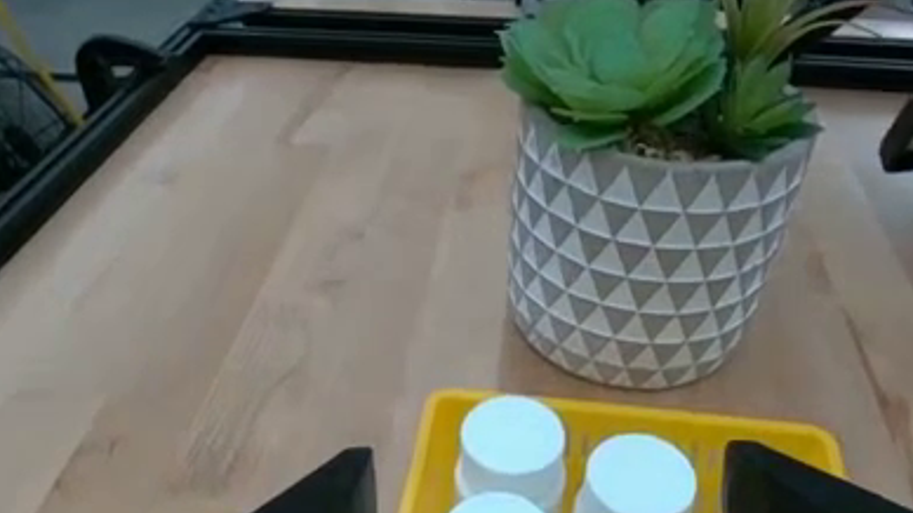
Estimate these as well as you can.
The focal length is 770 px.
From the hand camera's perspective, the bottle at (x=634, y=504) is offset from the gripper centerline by 2.9 in down.
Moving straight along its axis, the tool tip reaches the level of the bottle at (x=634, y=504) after 4.3 in.
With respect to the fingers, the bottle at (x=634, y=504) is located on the right.
